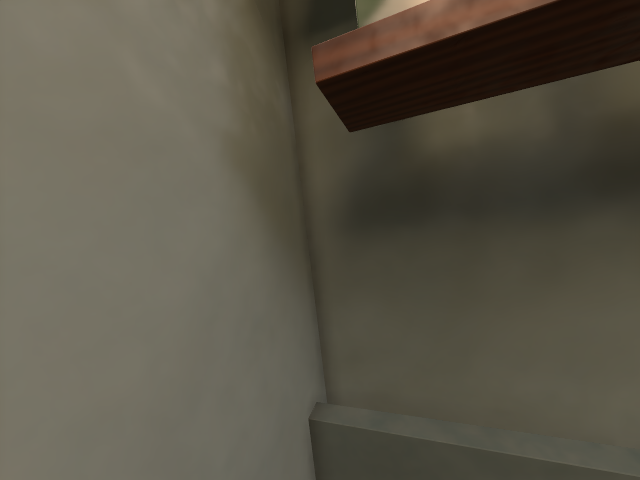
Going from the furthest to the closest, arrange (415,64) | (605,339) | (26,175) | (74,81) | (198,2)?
(605,339) → (198,2) → (415,64) → (74,81) → (26,175)

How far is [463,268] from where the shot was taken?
1.594 feet

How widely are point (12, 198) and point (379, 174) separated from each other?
503 mm

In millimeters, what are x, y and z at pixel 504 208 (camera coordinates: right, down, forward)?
(343, -59, 454)

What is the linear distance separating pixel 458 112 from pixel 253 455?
26.07 inches

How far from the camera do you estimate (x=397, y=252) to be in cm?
52.5

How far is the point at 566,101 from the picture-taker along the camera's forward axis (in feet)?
1.35

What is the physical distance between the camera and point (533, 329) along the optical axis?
0.46m

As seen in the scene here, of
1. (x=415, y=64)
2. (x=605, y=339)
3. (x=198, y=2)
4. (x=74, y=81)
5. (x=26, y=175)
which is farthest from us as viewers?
(x=605, y=339)

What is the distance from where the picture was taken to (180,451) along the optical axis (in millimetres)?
243

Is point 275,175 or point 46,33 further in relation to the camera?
point 275,175

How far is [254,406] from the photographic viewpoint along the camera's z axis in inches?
13.93

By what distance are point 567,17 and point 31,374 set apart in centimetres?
49.4

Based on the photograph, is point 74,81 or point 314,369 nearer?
point 74,81

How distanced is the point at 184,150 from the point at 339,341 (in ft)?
1.66

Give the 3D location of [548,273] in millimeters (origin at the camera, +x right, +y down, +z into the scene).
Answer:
(412, 60, 441)

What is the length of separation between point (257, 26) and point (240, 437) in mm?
678

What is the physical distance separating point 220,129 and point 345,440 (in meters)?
0.60

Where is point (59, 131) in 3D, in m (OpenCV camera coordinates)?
(-0.191, -0.079, 0.179)

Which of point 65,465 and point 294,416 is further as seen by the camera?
point 294,416

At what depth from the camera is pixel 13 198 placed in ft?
0.51

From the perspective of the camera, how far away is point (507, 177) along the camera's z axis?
44.8 centimetres

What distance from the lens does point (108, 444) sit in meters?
0.19
